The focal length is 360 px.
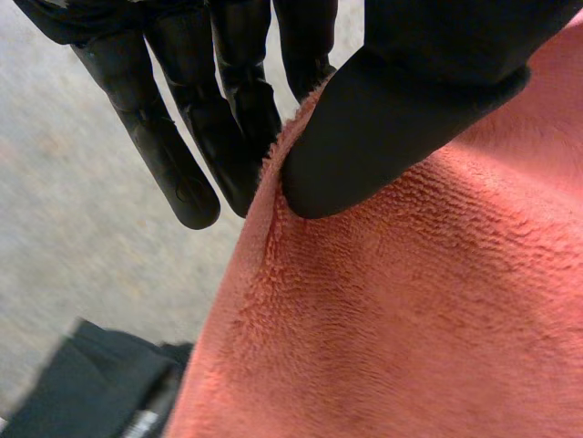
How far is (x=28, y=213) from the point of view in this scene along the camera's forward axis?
54.7 centimetres

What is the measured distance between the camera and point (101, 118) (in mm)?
573

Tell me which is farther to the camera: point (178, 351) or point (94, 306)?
point (94, 306)

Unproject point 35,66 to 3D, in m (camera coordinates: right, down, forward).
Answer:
(-0.389, -0.235, 0.535)

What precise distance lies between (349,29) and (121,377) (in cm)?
73.5

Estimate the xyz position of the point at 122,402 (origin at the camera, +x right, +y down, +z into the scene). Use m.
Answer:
(-0.132, 0.141, 0.276)

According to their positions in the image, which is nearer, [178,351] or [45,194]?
[178,351]

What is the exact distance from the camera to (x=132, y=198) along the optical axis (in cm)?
59.9

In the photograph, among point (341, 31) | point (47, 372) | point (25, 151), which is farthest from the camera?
point (341, 31)

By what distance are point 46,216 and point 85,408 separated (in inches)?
15.17

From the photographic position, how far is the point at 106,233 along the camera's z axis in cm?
58.8

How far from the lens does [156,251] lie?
0.62m

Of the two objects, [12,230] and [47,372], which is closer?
[47,372]

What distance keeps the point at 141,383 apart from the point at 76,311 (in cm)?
37.8

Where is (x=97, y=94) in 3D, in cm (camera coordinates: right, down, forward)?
(-31.2, -20.4, 56.7)

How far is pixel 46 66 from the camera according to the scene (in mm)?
540

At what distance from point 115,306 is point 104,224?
14.1cm

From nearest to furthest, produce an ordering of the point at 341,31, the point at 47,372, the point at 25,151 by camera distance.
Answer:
the point at 47,372 < the point at 25,151 < the point at 341,31

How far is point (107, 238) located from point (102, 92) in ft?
0.78

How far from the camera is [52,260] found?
1.849 feet

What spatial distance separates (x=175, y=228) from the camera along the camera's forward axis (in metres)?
0.63

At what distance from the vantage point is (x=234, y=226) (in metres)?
0.67

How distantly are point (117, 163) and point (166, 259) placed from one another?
180 millimetres
